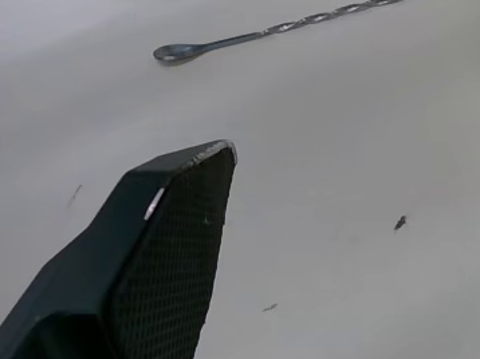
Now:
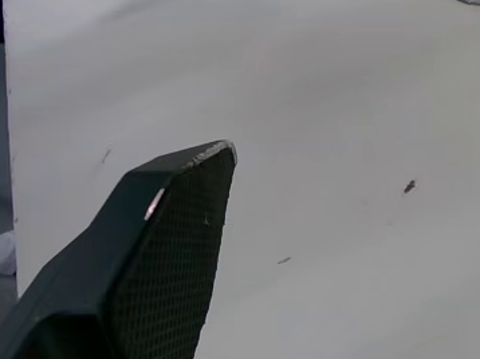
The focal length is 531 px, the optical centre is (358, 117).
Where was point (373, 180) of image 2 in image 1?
[362, 216]
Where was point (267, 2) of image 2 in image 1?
[247, 24]
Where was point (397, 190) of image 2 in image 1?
[387, 226]
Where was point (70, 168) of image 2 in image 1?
[40, 207]
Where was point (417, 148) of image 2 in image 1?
[406, 180]
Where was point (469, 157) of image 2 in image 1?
[461, 189]
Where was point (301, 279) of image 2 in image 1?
[288, 326]
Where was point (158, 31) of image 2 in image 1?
[133, 56]
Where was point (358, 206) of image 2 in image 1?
[347, 245]
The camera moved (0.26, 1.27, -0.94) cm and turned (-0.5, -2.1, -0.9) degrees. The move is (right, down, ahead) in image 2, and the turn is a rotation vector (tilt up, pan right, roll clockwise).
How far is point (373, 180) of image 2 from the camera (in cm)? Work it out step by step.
Same point in image 1: (362, 216)
Lens distortion: small
Without the rotation = (362, 216) rotated by (0.5, 2.1, 0.9) degrees = (380, 212)
Parallax in y = 212 - 180 = 32 px
Pixels from centre = 212 - 117 = 95 px
Depth = (focal length * move down - pixels from centre * move ahead) / parallax = (531 * 1.27 - 95 * (-0.94)) / 32 = (674.37 - (-89.3)) / 32 = 763.67 / 32 = 23.9 cm
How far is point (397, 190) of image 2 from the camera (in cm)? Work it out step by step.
Same point in image 1: (387, 226)
Lens distortion: small
Without the rotation = (387, 226) rotated by (0.5, 2.1, 0.9) degrees = (405, 222)
Parallax in y = 222 - 190 = 32 px
Pixels from centre = 222 - 117 = 105 px
Depth = (focal length * move down - pixels from centre * move ahead) / parallax = (531 * 1.27 - 105 * (-0.94)) / 32 = (674.37 - (-98.7)) / 32 = 773.07 / 32 = 24.2 cm
